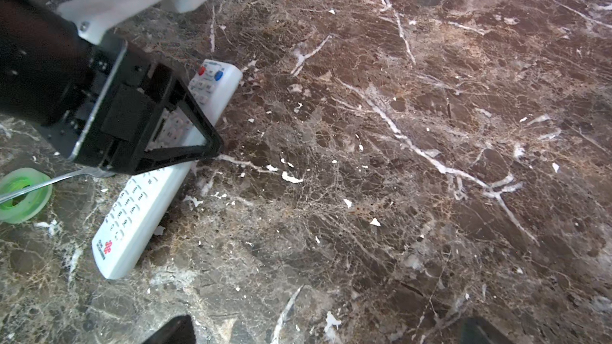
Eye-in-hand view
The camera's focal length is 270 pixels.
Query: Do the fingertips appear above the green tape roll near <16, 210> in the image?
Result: no
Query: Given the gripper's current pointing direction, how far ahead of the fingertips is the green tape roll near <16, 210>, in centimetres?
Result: around 15.5 centimetres
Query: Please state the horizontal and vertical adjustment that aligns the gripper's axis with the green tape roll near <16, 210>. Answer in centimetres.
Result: left: 29.0 centimetres, down: 5.2 centimetres
